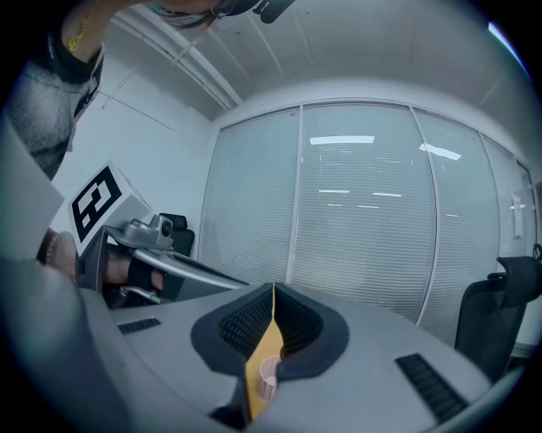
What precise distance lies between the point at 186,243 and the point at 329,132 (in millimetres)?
1747

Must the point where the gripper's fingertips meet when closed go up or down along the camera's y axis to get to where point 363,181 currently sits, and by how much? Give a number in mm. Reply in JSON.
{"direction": "up", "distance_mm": 316}

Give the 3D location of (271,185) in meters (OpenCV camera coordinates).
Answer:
(-0.012, -0.278, 1.060)

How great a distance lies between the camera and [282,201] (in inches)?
39.77

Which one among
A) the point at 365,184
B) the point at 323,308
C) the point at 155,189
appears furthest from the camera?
the point at 155,189

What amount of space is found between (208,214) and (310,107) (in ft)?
4.973

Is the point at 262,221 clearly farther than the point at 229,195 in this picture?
No

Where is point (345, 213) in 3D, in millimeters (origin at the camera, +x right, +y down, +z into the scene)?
(500, -34, 818)

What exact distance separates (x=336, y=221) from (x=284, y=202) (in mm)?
420

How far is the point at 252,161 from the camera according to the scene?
116.2cm

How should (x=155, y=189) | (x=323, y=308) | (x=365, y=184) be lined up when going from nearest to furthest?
1. (x=323, y=308)
2. (x=365, y=184)
3. (x=155, y=189)

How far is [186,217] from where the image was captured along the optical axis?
4.487 ft

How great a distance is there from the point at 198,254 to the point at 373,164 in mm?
1874

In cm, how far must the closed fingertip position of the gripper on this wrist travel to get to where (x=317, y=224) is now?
85.0

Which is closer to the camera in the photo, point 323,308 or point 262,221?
point 323,308

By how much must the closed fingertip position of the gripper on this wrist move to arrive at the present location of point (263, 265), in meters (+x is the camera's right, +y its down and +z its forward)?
(-0.068, 0.340, 0.909)

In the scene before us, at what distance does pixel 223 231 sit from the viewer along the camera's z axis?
120.9cm

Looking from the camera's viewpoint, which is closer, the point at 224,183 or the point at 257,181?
the point at 257,181

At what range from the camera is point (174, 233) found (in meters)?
1.152

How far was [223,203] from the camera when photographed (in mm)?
1243

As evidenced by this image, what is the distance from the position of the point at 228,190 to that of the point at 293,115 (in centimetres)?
99.8

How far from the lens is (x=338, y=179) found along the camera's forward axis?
2.798ft

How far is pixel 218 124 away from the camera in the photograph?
1447 mm

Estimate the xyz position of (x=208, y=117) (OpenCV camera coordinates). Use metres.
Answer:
(-0.946, -1.499, 1.479)

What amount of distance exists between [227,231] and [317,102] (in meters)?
1.520

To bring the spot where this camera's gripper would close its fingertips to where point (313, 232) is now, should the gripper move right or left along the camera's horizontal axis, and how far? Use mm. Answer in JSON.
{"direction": "right", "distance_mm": 301}

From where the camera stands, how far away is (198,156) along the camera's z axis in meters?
1.436
